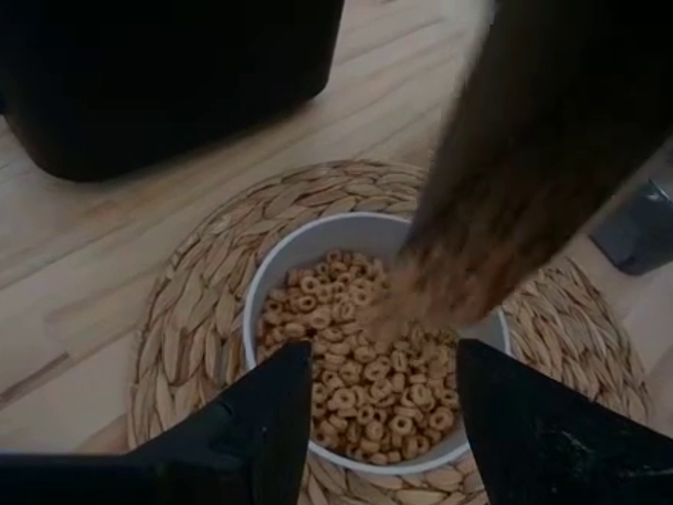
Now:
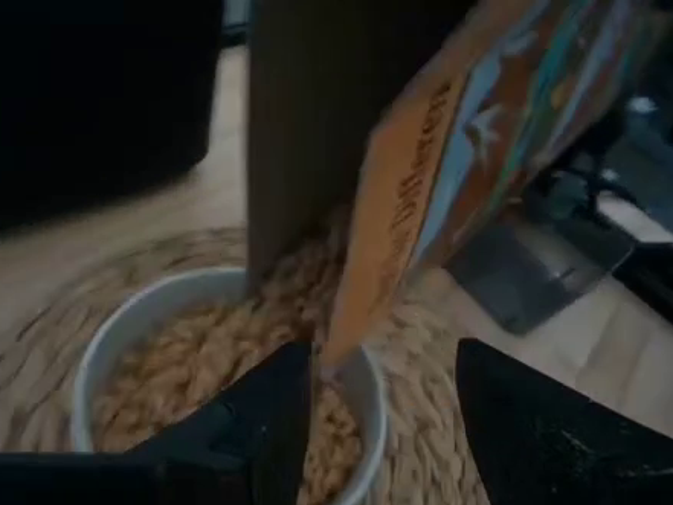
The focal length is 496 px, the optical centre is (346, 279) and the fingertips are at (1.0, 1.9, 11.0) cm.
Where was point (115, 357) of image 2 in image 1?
[265, 295]
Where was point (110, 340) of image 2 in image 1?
[263, 284]
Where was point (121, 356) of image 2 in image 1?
[270, 293]
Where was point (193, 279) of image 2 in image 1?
[325, 226]
